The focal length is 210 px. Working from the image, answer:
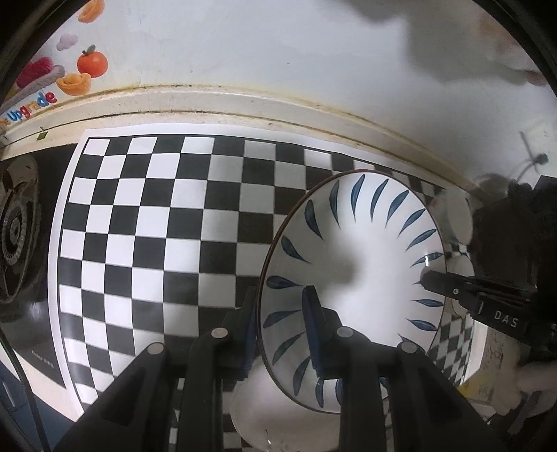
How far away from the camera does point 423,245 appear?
17.7cm

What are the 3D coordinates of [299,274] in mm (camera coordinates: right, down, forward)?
(13, 27, 145)

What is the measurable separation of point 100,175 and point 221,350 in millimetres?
293

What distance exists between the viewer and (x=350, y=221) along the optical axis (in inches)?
6.39

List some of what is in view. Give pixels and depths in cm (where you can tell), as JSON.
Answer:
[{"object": "stove burner", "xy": [17, 226]}, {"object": "plain white bowl", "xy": [279, 417], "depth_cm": 19.8}, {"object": "wall ledge", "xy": [244, 104], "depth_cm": 26.8}, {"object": "checkered mat", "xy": [139, 226], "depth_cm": 21.6}]

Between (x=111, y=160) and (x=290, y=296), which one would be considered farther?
(x=111, y=160)

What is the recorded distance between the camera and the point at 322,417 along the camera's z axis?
21.0cm

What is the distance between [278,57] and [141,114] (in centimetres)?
21.8

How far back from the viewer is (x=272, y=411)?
199 mm

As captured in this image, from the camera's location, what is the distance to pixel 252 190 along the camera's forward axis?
26.4cm

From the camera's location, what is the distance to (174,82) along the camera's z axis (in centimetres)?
21.5

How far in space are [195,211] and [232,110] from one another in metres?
0.164

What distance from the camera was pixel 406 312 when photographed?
0.174m

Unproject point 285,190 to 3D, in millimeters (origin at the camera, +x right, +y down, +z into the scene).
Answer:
(7, -59, 276)

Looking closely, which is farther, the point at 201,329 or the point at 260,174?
the point at 260,174

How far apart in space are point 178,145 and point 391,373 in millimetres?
313

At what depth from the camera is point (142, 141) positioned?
0.772 feet

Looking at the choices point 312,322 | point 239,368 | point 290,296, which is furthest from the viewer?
point 290,296
